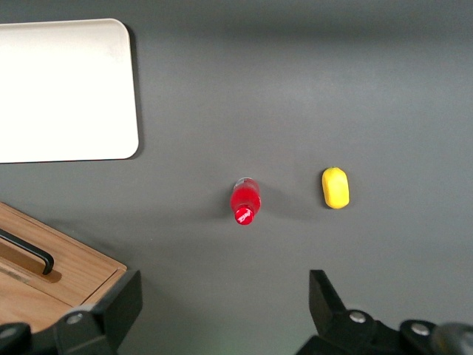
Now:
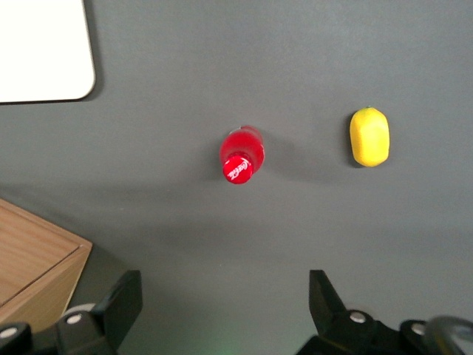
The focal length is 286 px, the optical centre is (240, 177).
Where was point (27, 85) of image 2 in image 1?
[88, 148]
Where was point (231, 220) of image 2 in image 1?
[235, 248]
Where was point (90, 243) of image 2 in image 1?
[125, 266]
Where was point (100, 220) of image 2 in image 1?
[134, 247]
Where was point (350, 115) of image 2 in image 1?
[322, 171]
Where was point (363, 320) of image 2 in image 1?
on the gripper
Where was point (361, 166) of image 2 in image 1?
[330, 208]
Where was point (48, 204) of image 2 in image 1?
[94, 235]
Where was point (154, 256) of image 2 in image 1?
[175, 276]
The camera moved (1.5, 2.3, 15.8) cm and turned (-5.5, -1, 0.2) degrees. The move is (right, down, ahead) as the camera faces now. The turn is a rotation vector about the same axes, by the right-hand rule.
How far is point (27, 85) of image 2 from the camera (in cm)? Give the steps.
In image 1: (88, 148)
Lens distortion: small
Without the rotation = (88, 148) rotated by (5.5, 1, -0.2) degrees = (92, 121)
Parallax in x = 92 - 27 = 65 px
Pixels from centre = 92 - 240 = -148 px
Depth = (focal length * move right - pixels from centre * move ahead) / parallax = (286 * 1.5 - (-148) * 15.8) / 65 = (429 - (-2338.4)) / 65 = 2767.4 / 65 = 42.6 cm
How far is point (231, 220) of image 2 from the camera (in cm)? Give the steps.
In image 1: (235, 248)
Lens distortion: small
Without the rotation = (235, 248) rotated by (5.5, 1, -0.2) degrees = (240, 219)
Parallax in x = 240 - 231 = 9 px, too small to triangulate
Depth ≈ 46.5 cm
